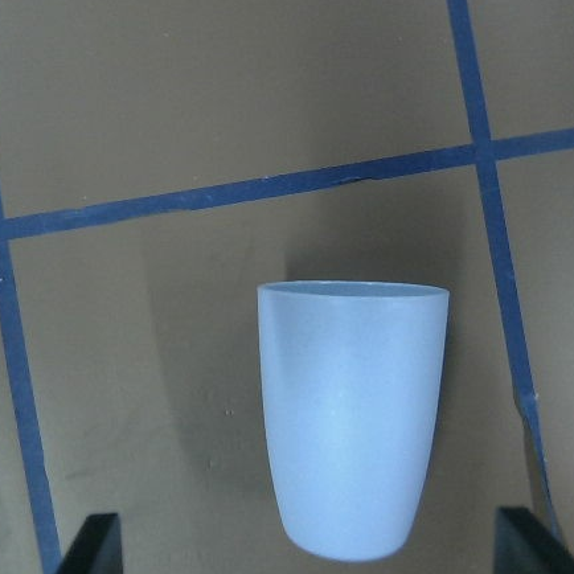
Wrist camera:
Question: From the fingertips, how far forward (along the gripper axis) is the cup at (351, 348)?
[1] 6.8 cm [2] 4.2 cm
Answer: [1]

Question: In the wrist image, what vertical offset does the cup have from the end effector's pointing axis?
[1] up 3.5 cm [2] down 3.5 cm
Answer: [1]

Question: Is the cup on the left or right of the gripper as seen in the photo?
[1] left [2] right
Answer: [2]

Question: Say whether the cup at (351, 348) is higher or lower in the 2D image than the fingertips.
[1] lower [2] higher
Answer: [2]

